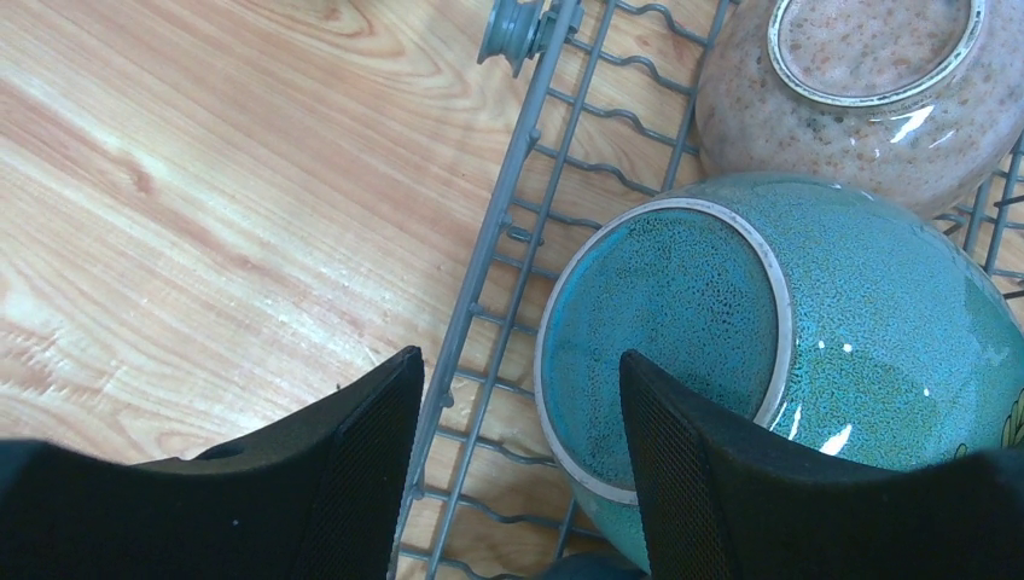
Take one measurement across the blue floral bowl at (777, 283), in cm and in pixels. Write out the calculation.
Actual span ≈ 12.9 cm
Edges: (541, 420), (980, 270)
Span in pixels = √((980 − 541)² + (420 − 270)²) = 464 px
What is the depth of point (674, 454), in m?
0.094
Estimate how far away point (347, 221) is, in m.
0.243
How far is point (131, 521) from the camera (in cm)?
4.4
